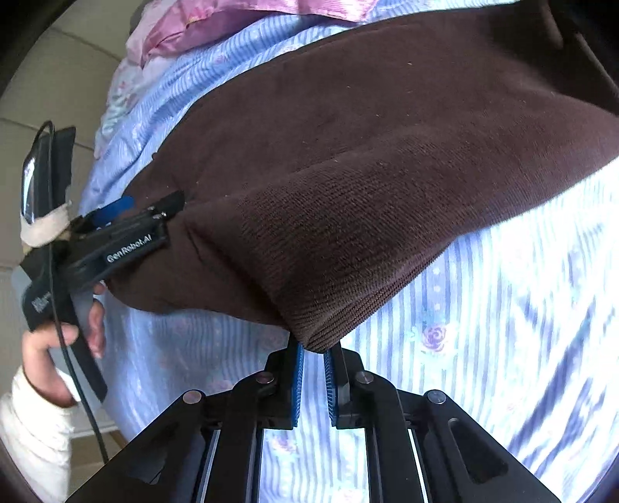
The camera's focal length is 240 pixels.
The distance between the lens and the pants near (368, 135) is 0.119 metres.
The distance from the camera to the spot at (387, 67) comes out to 0.122 metres.
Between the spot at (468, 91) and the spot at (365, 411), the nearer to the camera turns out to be the spot at (365, 411).
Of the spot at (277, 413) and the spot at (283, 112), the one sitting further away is the spot at (283, 112).
